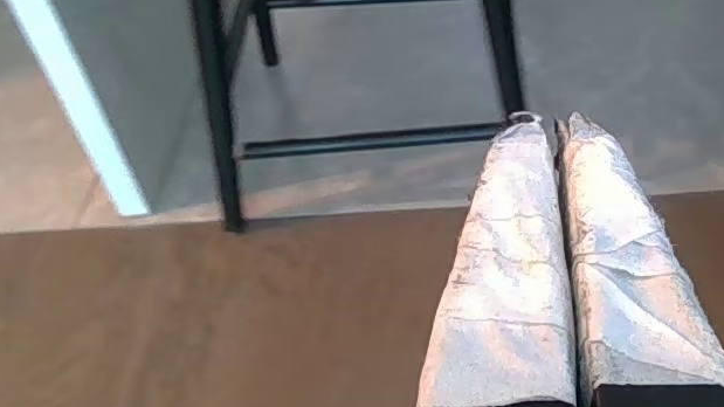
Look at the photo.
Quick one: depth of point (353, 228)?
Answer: 102.6 cm
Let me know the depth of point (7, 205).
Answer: 115.3 cm
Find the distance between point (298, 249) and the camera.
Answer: 101.5 cm
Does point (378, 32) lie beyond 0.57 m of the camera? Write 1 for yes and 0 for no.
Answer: 1
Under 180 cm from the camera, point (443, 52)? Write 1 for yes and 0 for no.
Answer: 1
